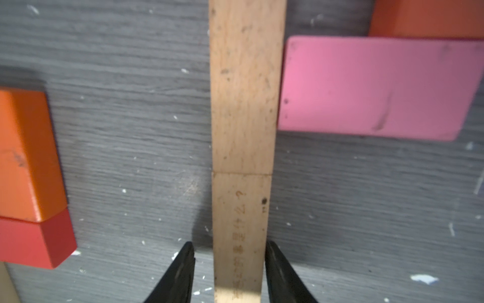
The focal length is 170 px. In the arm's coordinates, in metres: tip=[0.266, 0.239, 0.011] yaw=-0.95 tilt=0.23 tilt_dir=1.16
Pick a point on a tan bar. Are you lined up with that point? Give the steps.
Tan bar: at (240, 223)
Going straight down, the gripper lands at: (234, 249)
Offset right in the picture ≈ 0.004 m
Offset up in the picture ≈ 0.030 m
Picture right, in the arm's axes = (cos(yaw), sin(yaw)) = (cos(-0.95), sin(-0.95)) = (0.582, -0.813)
Picture up, in the arm's axes = (-sin(yaw), cos(yaw)) = (0.813, 0.582)
Move = offset right × picture right + offset up × picture up = 0.004 × (0.582, -0.813) + 0.030 × (0.813, 0.582) = (0.027, 0.014) m
Target = tip + move = (0.266, 0.239) + (0.027, 0.014) = (0.293, 0.253) m
Length of the move = √(0.027² + 0.014²) = 0.030 m
Lined up (within 0.02 m)? 0.030 ≥ 0.02, so no
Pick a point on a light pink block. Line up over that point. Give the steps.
Light pink block: at (380, 86)
Going straight down, the gripper lands at: (234, 249)
Offset right in the picture ≈ 0.051 m
Offset up in the picture ≈ 0.079 m
Picture right, in the arm's axes = (cos(yaw), sin(yaw)) = (cos(-0.95), sin(-0.95)) = (0.582, -0.813)
Picture up, in the arm's axes = (-sin(yaw), cos(yaw)) = (0.813, 0.582)
Move = offset right × picture right + offset up × picture up = 0.051 × (0.582, -0.813) + 0.079 × (0.813, 0.582) = (0.094, 0.005) m
Target = tip + move = (0.266, 0.239) + (0.094, 0.005) = (0.360, 0.244) m
Length of the move = √(0.094² + 0.005²) = 0.094 m
Lined up already (within 0.02 m)? 0.094 ≥ 0.02, so no
